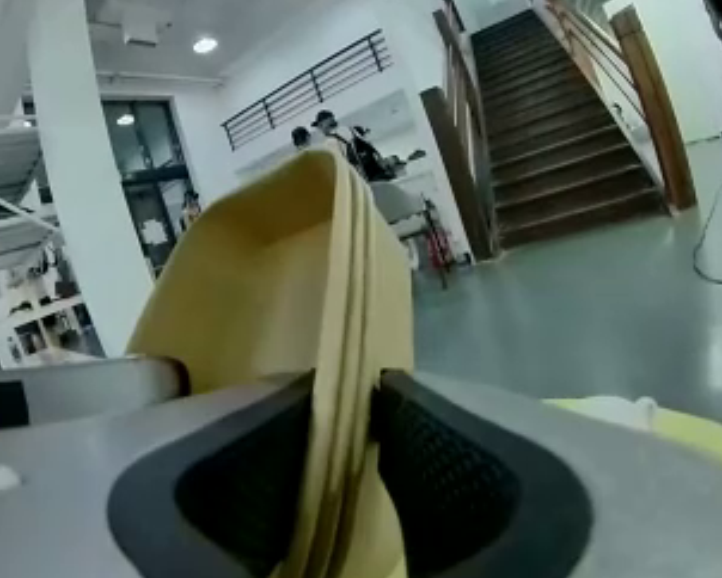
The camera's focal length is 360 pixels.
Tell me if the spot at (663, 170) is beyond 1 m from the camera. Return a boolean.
True
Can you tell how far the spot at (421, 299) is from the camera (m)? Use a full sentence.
From the look of it, the spot at (421, 299) is 2.31 m from the camera.
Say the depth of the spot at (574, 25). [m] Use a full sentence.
The scene depth at the spot at (574, 25) is 2.61 m.
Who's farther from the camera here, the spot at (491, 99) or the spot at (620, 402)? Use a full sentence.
Of the spot at (491, 99) and the spot at (620, 402), the one farther from the camera is the spot at (491, 99).
